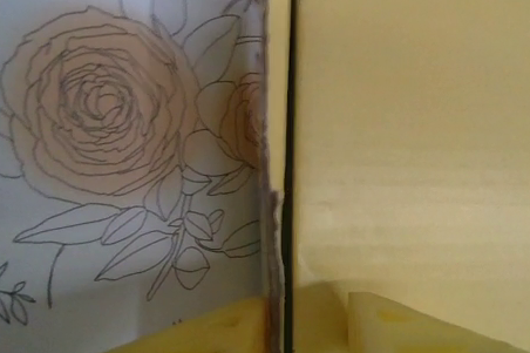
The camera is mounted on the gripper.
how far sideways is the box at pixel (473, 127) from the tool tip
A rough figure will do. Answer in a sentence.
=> I'd say 4 cm to the right.
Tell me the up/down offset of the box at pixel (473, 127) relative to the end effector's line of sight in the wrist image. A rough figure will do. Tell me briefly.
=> Should be 3 cm up.
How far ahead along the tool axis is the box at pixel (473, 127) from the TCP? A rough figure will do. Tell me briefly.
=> 2 cm in the pointing direction.
